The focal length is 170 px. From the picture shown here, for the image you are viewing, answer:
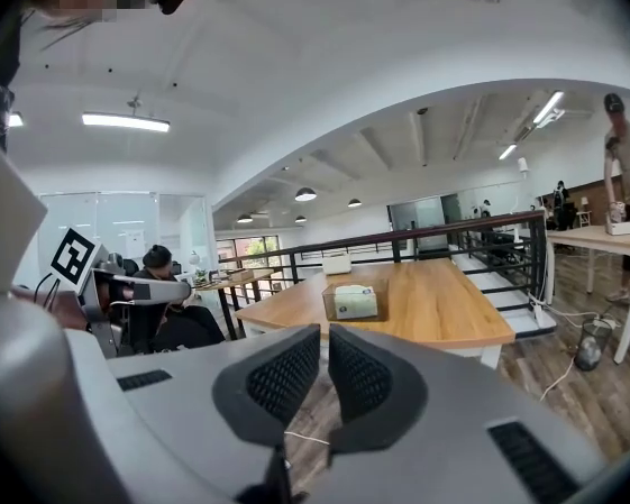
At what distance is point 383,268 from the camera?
120.3 centimetres

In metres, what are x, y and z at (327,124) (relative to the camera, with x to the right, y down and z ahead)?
(0.126, -1.423, 1.605)

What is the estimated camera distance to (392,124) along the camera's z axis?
340.7 centimetres

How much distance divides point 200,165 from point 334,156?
3.809m

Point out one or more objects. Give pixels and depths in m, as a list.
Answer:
- holder (350, 301): 0.540 m

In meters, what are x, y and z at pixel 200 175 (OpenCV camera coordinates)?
(-2.543, -1.649, 3.164)

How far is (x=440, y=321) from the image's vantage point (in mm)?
401

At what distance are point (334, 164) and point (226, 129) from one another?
11.457 feet

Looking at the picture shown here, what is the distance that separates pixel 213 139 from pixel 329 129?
10.357 ft

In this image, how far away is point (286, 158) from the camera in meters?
2.075

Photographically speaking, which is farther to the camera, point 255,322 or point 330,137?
point 330,137

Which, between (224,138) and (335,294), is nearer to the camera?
(335,294)

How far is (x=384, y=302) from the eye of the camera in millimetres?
495

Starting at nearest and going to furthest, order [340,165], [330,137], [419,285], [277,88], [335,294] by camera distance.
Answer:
[335,294] < [419,285] < [330,137] < [277,88] < [340,165]

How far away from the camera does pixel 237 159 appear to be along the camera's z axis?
8.927ft

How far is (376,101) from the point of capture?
125.5 centimetres

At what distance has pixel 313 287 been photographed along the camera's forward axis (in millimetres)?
1032

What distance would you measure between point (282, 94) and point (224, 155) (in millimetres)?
1841
